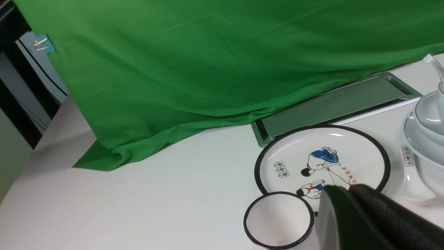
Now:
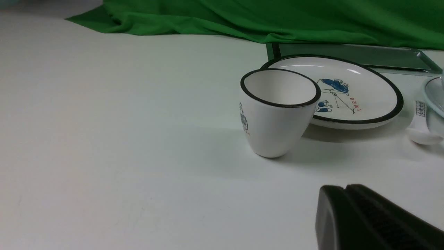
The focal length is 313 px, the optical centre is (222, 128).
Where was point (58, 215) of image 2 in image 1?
out of view
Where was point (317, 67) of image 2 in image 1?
[303, 141]
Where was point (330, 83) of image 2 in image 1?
[320, 156]
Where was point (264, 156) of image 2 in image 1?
out of view
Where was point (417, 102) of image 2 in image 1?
[403, 148]
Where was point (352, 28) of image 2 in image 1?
[320, 78]
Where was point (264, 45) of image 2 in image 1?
[249, 125]
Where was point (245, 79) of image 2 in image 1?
[246, 220]
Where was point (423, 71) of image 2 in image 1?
[399, 100]
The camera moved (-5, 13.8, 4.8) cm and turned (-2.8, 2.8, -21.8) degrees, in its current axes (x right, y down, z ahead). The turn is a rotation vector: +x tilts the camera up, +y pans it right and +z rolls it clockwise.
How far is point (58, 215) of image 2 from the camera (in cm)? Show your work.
Match in image 1: out of view, so can't triangulate
Depth ≈ 26.5 cm
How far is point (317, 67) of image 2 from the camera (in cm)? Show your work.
Match in image 1: (303, 141)
Lens distortion: small
With the camera's turn undone = (303, 141) rotated by (2.8, -2.8, 21.8) degrees = (279, 152)
Shift in y = 152 − 67 = 85 px
Pixels from centre = 152 − 128 = 24 px
Depth = (focal length × move down − pixels from centre × move ahead) / shift = (313 × 13.8 − 24 × 4.8) / 85 = (4319.4 − 115.2) / 85 = 4204.2 / 85 = 49.5 cm
